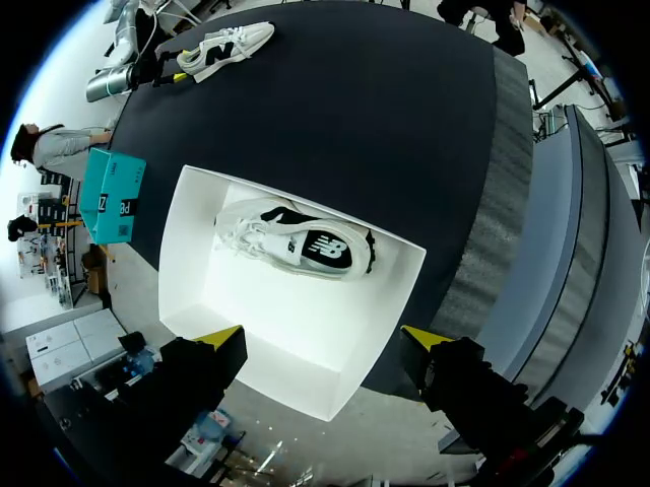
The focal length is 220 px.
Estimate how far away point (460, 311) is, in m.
0.343
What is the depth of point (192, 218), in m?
0.345
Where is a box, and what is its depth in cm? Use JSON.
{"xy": [317, 332], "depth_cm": 40.1}
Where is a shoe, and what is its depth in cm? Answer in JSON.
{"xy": [265, 228], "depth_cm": 31.6}
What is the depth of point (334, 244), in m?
0.337
